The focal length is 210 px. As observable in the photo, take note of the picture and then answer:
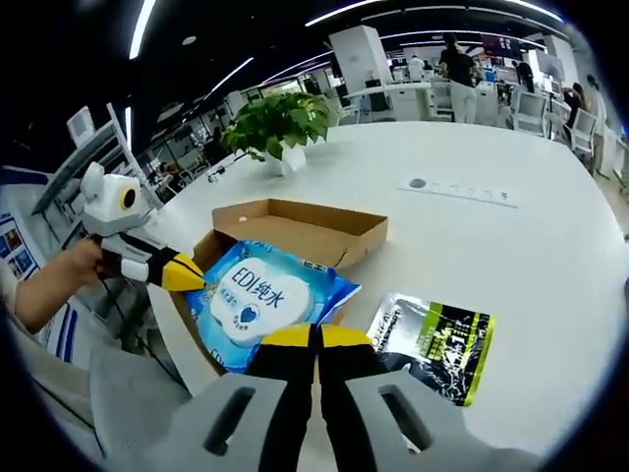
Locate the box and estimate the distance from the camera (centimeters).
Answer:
(305, 221), 42.5 centimeters

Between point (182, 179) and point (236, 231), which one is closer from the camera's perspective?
point (236, 231)

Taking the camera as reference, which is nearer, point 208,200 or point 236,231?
point 236,231

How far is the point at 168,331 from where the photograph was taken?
33.1cm

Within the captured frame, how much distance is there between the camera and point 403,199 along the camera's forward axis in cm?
40.4

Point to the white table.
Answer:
(511, 246)

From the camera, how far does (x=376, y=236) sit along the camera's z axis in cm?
28.0

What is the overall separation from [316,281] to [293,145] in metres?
0.547

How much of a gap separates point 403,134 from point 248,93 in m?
6.509

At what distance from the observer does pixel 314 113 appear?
59.1 centimetres

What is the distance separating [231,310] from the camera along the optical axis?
15.6 cm

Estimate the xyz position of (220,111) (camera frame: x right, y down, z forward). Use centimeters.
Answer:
(-303.0, -385.5, 529.4)

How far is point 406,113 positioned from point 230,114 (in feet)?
17.926

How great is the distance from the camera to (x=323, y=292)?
144 millimetres

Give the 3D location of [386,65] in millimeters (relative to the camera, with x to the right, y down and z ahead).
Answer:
(1875, -4411, 3906)

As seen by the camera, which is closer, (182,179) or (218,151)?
(218,151)

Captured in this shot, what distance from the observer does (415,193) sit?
40.6 cm

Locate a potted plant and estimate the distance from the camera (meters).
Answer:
[280,120], 0.563 meters

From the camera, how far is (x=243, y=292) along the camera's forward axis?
0.168 meters

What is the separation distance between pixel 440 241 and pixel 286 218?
0.318 meters
